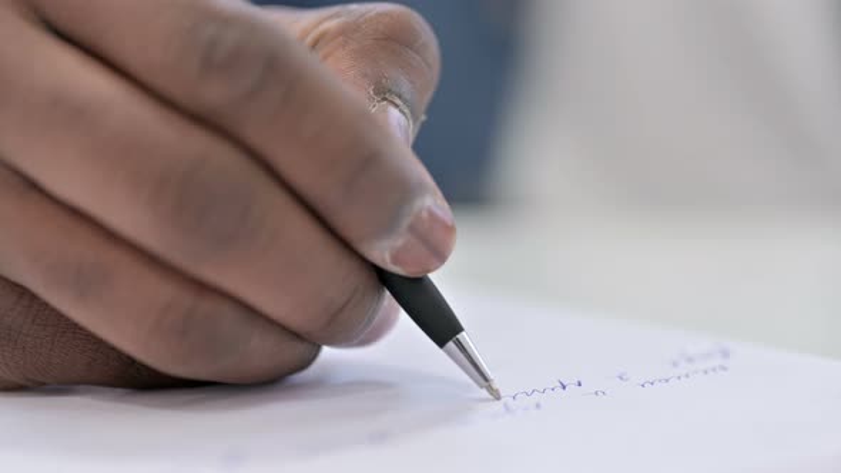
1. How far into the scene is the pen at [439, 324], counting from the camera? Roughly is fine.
It's about 25 cm away.
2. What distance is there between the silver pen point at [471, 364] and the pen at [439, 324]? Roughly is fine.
Estimated: 1 cm.
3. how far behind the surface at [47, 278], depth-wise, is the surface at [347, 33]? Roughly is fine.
Around 8 cm deeper.
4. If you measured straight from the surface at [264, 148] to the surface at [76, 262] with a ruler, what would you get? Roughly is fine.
About 4 cm apart.
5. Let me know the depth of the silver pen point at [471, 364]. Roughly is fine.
Roughly 26 cm.
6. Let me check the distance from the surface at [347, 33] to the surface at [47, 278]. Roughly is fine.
They're about 11 cm apart.
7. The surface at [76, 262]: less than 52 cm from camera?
Yes
